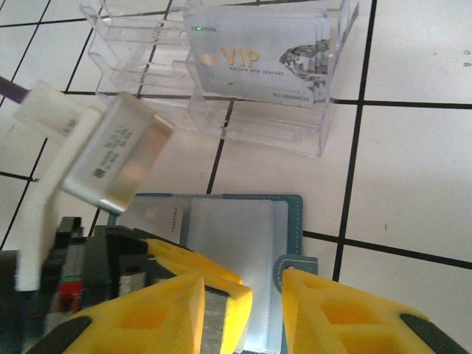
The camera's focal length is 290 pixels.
If I'm looking into the lens and want the pale card @ (164, 220) moved next to the whitish card marked VIP @ (258, 55), do I move it to my left or right?
Answer: left
To help a person at the camera spot the pale card @ (164, 220), should I tell them it's left or right of the whitish card marked VIP @ (258, 55)?
Answer: left
